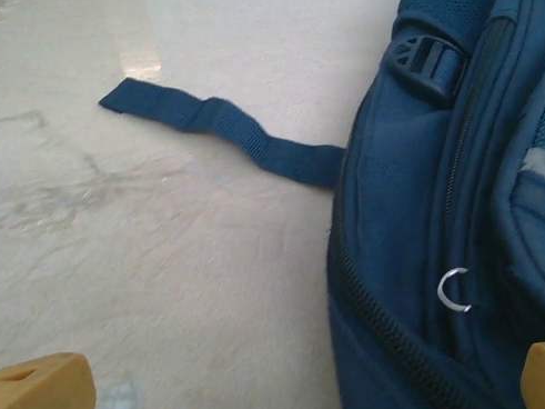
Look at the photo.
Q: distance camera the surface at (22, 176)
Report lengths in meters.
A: ~0.208 m
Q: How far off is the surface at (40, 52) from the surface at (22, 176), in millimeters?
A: ~105 mm
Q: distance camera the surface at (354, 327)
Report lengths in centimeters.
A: ~12.3 cm
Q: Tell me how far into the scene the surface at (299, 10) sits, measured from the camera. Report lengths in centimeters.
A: ~30.1 cm
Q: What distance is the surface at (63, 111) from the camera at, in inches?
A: ~9.3 in
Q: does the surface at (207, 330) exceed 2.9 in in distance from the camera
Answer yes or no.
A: yes
